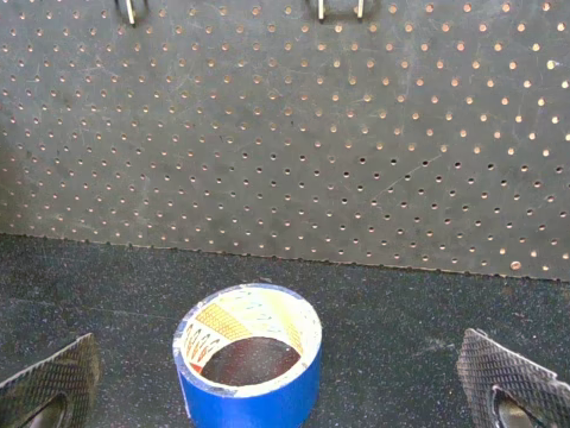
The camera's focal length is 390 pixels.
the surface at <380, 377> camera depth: 26.6 cm
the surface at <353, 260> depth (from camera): 37.4 cm
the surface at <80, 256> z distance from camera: 39.4 cm
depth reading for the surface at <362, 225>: 35.7 cm
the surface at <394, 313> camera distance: 31.9 cm
